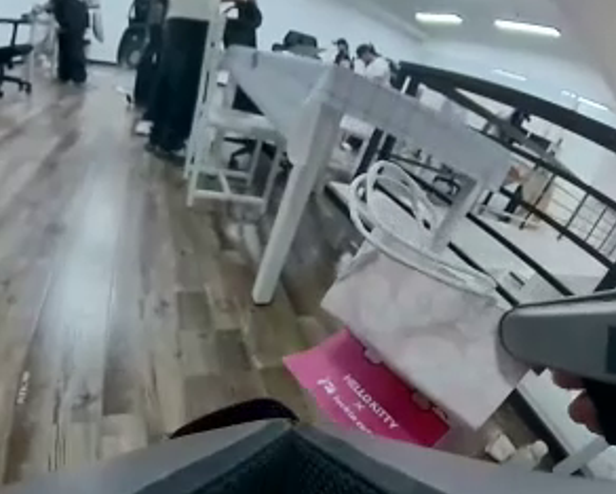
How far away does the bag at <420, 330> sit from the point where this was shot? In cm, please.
about 18.2 centimetres
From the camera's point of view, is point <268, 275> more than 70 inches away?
no
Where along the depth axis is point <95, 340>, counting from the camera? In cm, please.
about 70.8 centimetres
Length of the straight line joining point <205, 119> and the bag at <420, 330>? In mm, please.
about 1356 millimetres
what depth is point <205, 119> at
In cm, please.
about 128.9 centimetres
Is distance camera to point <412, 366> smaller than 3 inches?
no
